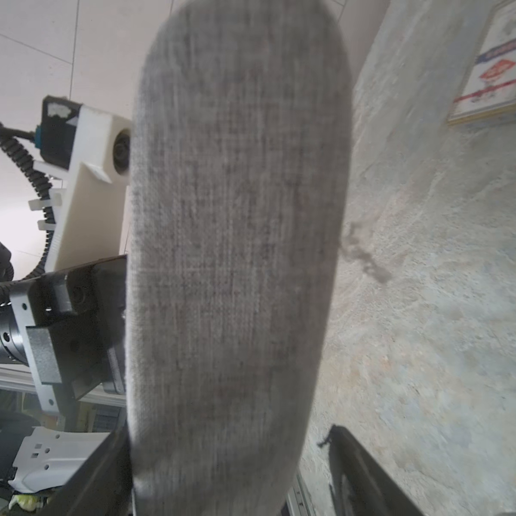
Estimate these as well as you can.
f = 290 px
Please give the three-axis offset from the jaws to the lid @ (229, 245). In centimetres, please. left: 0.0 cm, up: 6.6 cm and back: 0.8 cm
